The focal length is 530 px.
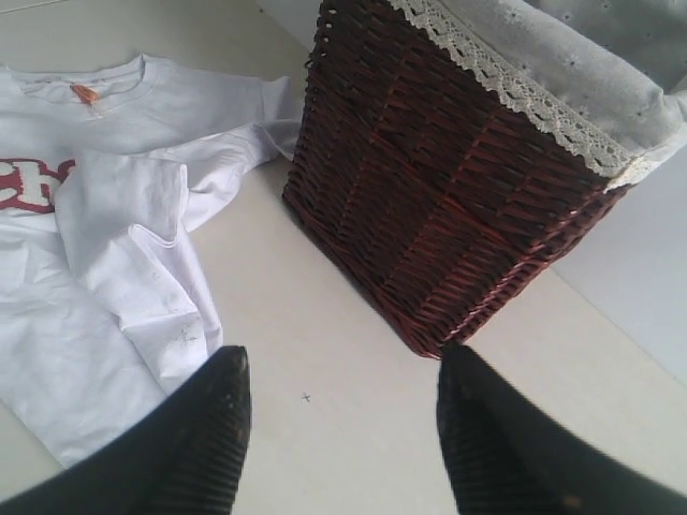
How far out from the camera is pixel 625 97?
0.984ft

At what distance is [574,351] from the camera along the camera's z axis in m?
0.631

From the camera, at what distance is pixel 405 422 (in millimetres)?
527

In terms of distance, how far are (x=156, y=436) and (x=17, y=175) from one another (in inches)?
23.30

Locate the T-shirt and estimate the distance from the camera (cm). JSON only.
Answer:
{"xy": [98, 247], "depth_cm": 49.6}

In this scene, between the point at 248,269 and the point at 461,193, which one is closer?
the point at 461,193

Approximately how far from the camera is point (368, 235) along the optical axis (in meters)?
0.548

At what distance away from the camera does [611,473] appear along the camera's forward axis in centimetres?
7.0

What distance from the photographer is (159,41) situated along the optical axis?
767mm

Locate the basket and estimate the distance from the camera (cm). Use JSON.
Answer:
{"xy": [451, 182], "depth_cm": 42.9}

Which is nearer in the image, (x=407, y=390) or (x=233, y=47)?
(x=407, y=390)

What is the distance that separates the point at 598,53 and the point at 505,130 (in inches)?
3.04

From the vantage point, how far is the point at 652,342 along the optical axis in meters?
0.644

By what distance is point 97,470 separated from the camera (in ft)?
0.230

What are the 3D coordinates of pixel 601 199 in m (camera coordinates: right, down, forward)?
(0.174, -0.025, 0.356)

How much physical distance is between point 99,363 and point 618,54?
552mm

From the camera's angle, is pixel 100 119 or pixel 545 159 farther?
pixel 100 119

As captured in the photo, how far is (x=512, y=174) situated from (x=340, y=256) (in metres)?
0.262

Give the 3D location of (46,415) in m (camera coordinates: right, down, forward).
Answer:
(-0.249, 0.152, 0.453)
